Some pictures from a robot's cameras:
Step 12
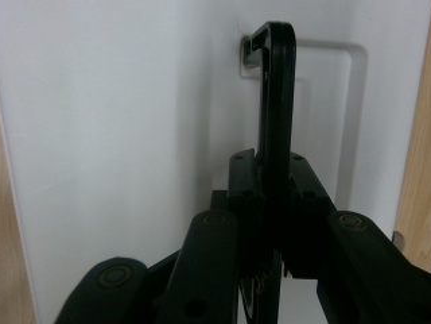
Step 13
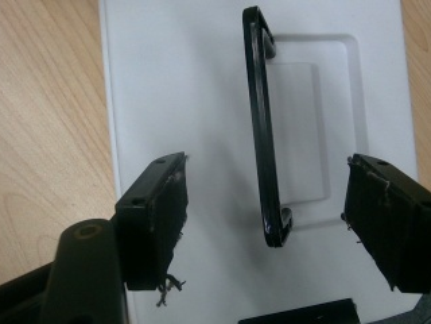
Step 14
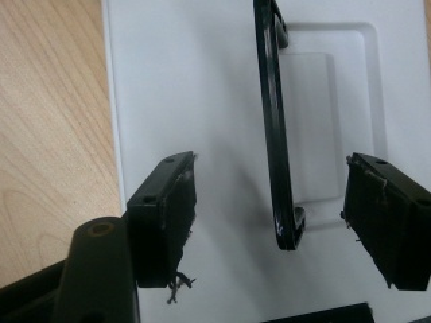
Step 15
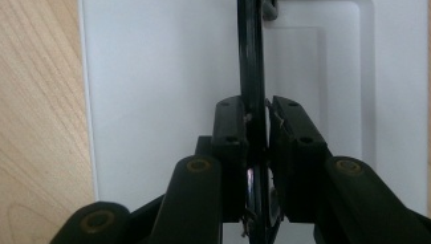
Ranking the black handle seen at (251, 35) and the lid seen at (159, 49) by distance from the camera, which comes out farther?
The lid.
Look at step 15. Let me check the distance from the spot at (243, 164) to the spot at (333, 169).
Approx. 0.9 inches.
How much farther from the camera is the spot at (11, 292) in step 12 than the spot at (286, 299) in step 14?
4.6 inches.
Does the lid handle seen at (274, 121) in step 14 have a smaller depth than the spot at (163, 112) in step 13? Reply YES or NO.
YES.
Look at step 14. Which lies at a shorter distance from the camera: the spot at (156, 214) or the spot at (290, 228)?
The spot at (156, 214).
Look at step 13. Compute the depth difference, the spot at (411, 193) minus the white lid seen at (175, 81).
Approx. -3.3 inches.
